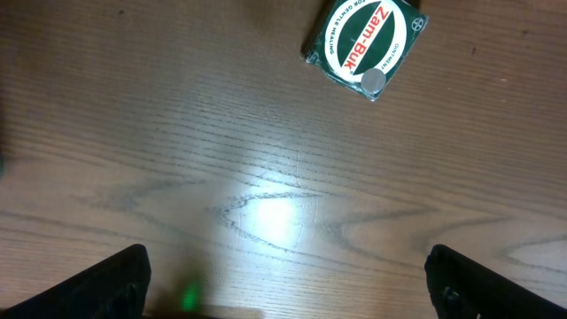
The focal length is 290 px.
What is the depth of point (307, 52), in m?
0.20
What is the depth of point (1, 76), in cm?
21.7
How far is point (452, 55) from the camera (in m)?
0.22
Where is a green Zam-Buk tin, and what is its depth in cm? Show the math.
Pixel: (370, 29)
Edge pixels: (328, 14), (401, 61)
Size in pixels = √((401 - 328)² + (61 - 14)²) = 87 px
Actual size ≈ 5.9 cm
Depth = focal length × actual size / size in pixels = 290 × 5.9 / 87 = 19.7 cm
